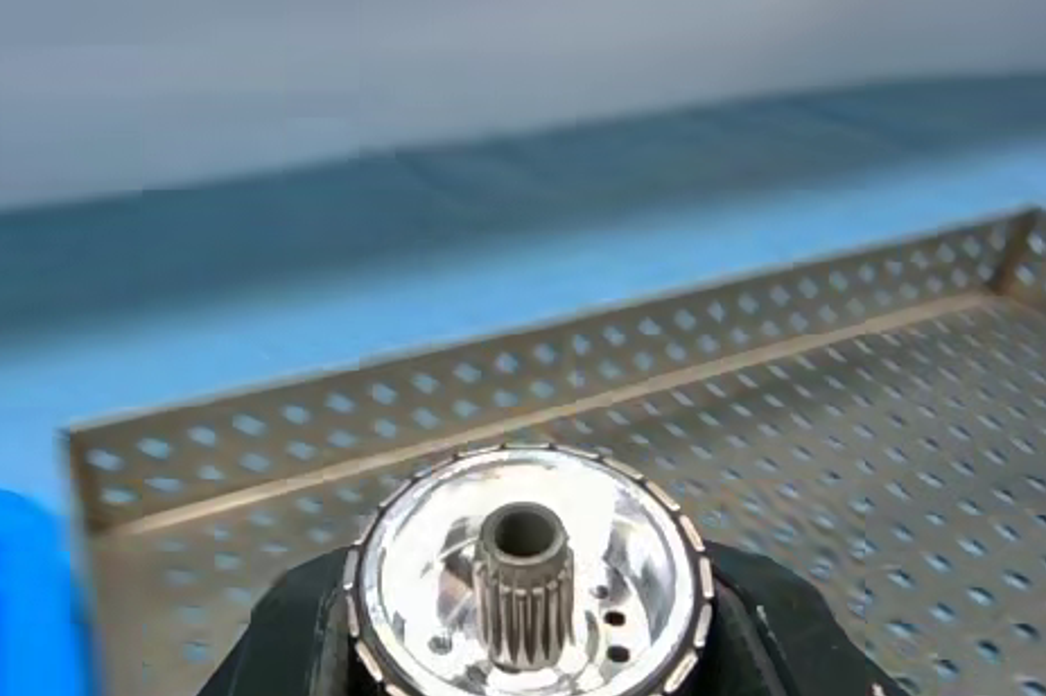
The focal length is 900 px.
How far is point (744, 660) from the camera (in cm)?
7.5
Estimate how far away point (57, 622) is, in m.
0.191
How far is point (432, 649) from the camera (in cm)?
8.3
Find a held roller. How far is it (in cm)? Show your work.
Pixel: (527, 638)
Endpoints: (365, 672), (711, 603)
Size in the image = sqrt((711 - 365)**2 + (672 - 603)**2) = 353 px
True size ~ 3.2 cm
Depth = focal length * true size / size in the image = 900 * 3.2 / 353 = 8.2 cm
